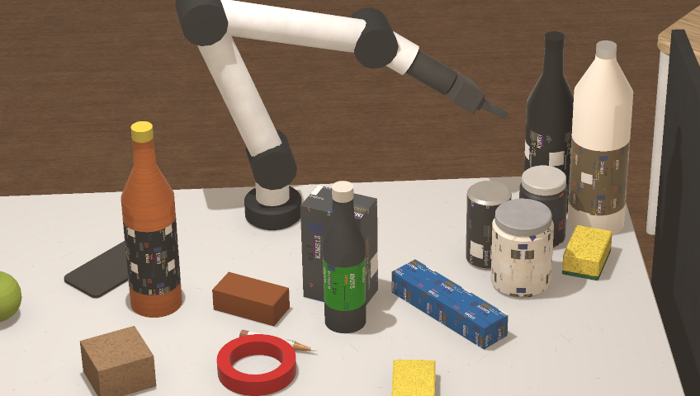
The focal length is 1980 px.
[request] How far is it from the can at pixel (483, 219) over to the surface at (205, 308)? [m]
[reply] about 0.43 metres
[request] What distance is there between the surface at (98, 113) and the bottle at pixel (150, 232)? [m]
[reply] about 1.86 metres
[request] What's the camera depth reading for the can at pixel (483, 219)? [m]
[reply] about 2.92 metres
[request] I need to know: is the jar at pixel (522, 247) nearer the camera than the surface at (98, 113) is? True or false?
[reply] true
[request] So how far away from us is the bottle at pixel (150, 232) in this picture? [m]
[reply] about 2.80 metres
[request] Quick one: depth of the sponge at pixel (587, 252)? [m]
[reply] about 2.94 metres
